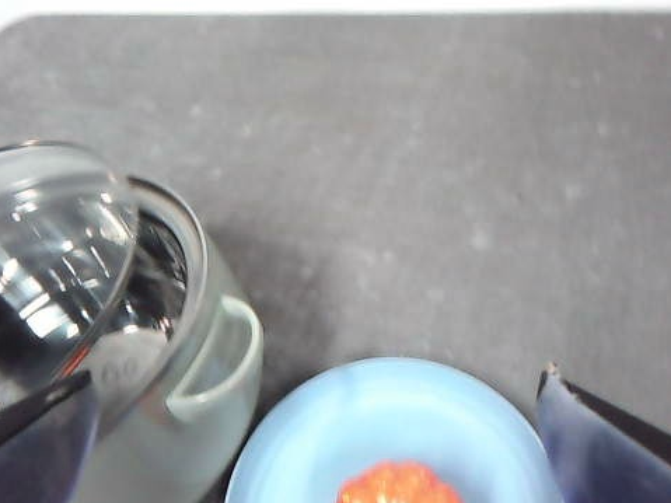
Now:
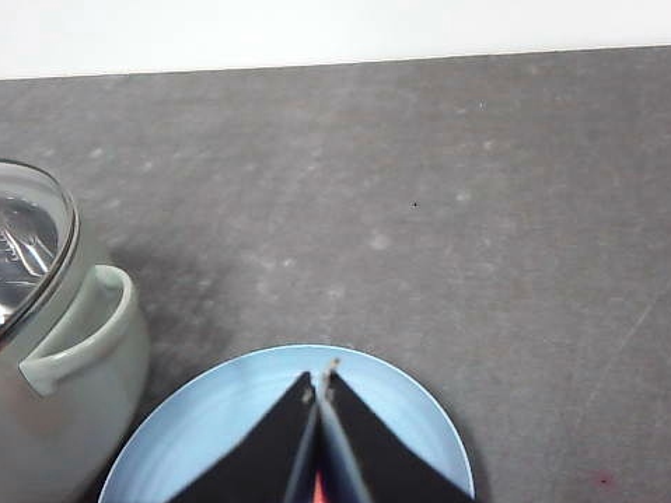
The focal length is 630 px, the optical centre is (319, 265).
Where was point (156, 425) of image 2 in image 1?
[271, 425]
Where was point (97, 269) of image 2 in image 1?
[224, 302]
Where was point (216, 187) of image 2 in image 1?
[315, 160]
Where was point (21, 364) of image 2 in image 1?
[168, 400]
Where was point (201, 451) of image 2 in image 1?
[311, 450]
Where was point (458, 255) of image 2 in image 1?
[563, 262]
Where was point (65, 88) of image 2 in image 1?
[159, 29]
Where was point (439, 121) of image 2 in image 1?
[549, 94]
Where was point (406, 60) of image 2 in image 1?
[516, 11]
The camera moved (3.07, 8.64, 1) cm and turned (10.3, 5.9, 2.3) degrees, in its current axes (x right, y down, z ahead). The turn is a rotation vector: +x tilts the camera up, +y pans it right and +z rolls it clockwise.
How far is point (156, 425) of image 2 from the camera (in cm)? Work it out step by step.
Match in image 1: (271, 425)
Lens distortion: small
Without the rotation = (271, 425) rotated by (-10.3, -5.9, -2.3) degrees = (209, 559)
Shift in y = 559 - 425 = 134 px
Pixels from centre = 559 - 265 = 294 px
Depth = (focal length * move down - pixels from centre * move ahead) / shift = (630 * 8.64 - 294 * 1) / 134 = (5443.2 - 294) / 134 = 5149.2 / 134 = 38.4 cm
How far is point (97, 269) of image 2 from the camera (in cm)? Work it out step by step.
Match in image 1: (224, 302)
Lens distortion: small
Without the rotation = (224, 302) rotated by (-10.3, -5.9, -2.3) degrees = (157, 426)
Shift in y = 426 - 269 = 157 px
Pixels from centre = 426 - 265 = 161 px
Depth = (focal length * move down - pixels from centre * move ahead) / shift = (630 * 8.64 - 161 * 1) / 157 = (5443.2 - 161) / 157 = 5282.2 / 157 = 33.6 cm
